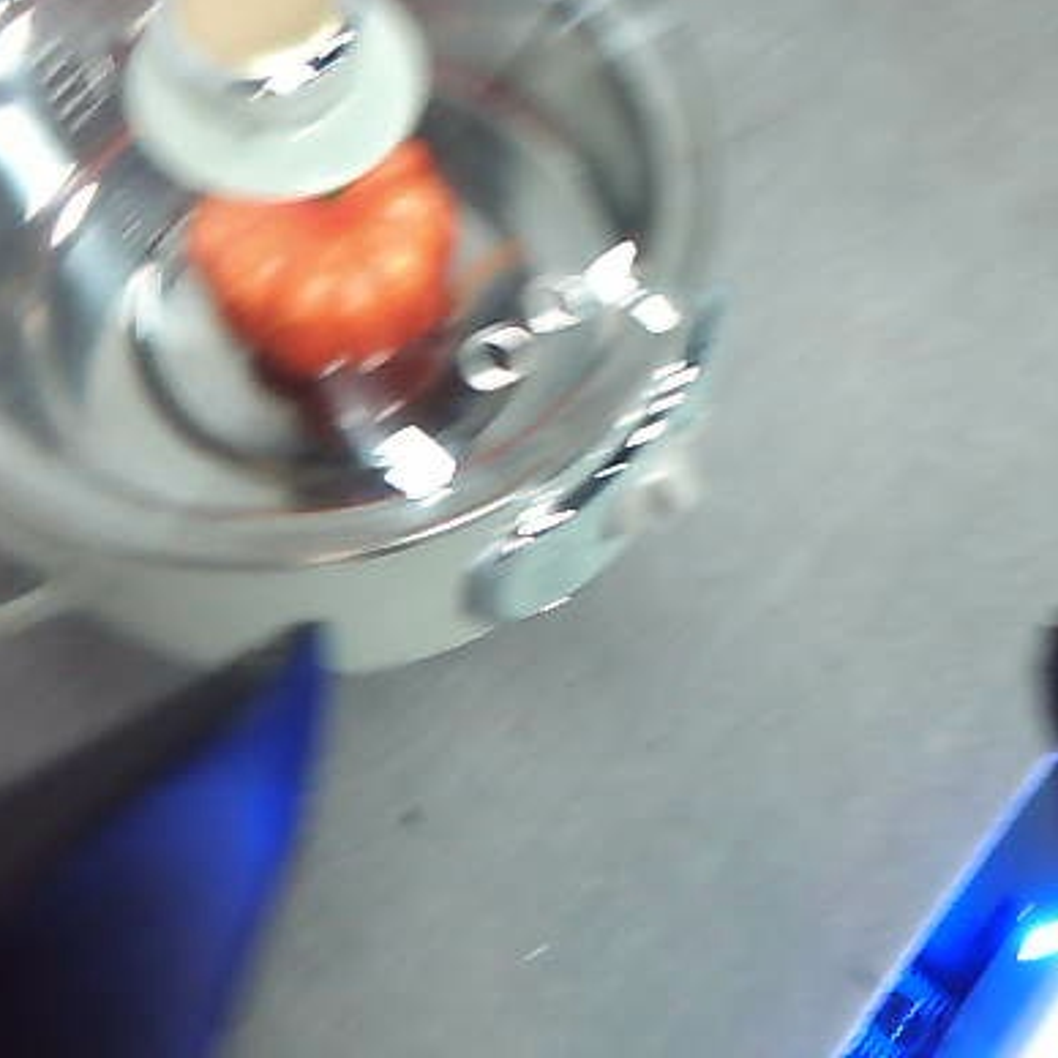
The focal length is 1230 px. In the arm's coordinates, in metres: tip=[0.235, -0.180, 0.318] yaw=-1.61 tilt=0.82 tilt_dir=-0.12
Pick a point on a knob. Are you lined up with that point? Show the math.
Knob: pixel (279, 47)
Spot straight below the gripper: (604, 898)
Gap right in the image ≈ -0.088 m
Gap up in the image ≈ 0.173 m
Image right, in the arm's axes = (cos(yaw), sin(yaw)) = (cos(-1.61), sin(-1.61)) = (-0.039, -0.999)
Image up, in the arm's axes = (-sin(yaw), cos(yaw)) = (0.999, -0.039)
Move = gap right · image right + gap up · image up = -0.088 · (-0.039, -0.999) + 0.173 · (0.999, -0.039) = (0.176, 0.081) m
Target = tip + move = (0.235, -0.180) + (0.176, 0.081) = (0.411, -0.099) m
Distance to move = √(0.176² + 0.081²) = 0.194 m
Lined up (within 0.02 m)? 0.194 ≥ 0.02, so no
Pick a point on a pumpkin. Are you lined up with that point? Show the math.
Pumpkin: pixel (331, 263)
Spot straight below the gripper: (604, 898)
Gap right in the image ≈ -0.093 m
Gap up in the image ≈ 0.175 m
Image right, in the arm's axes = (cos(yaw), sin(yaw)) = (cos(-1.61), sin(-1.61)) = (-0.039, -0.999)
Image up, in the arm's axes = (-sin(yaw), cos(yaw)) = (0.999, -0.039)
Move = gap right · image right + gap up · image up = -0.093 · (-0.039, -0.999) + 0.175 · (0.999, -0.039) = (0.178, 0.086) m
Target = tip + move = (0.235, -0.180) + (0.178, 0.086) = (0.413, -0.094) m
Distance to move = √(0.178² + 0.086²) = 0.198 m
Lined up (within 0.02 m)? 0.198 ≥ 0.02, so no
